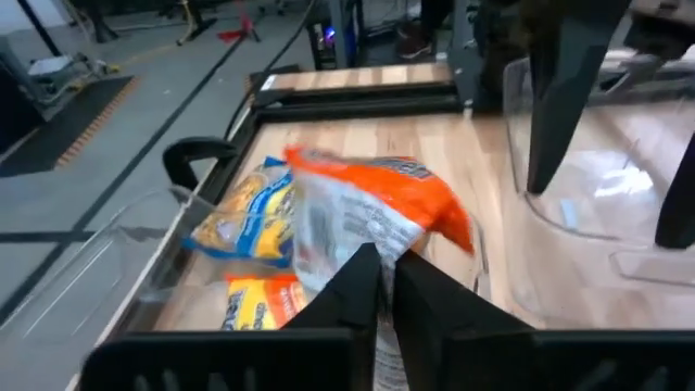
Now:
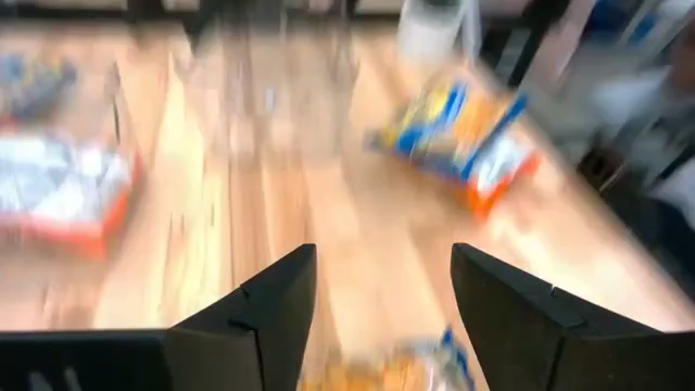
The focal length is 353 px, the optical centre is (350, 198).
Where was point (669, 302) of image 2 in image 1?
out of view
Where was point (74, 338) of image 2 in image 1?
on the gripper
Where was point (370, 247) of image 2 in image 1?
out of view
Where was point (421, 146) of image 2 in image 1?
out of view
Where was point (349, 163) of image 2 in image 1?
out of view
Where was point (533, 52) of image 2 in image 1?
out of view
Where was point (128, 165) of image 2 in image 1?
hidden
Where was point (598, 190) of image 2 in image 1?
out of view
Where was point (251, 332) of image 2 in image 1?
on the gripper
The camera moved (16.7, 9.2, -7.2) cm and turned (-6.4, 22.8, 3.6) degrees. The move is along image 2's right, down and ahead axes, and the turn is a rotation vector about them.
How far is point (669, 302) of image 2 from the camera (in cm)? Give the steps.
Same point in image 1: out of view, so can't triangulate
Estimated depth ~ 33.0 cm
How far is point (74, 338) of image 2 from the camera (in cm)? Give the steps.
Same point in image 1: it moves with the camera, so can't triangulate
Estimated depth ~ 3.5 cm
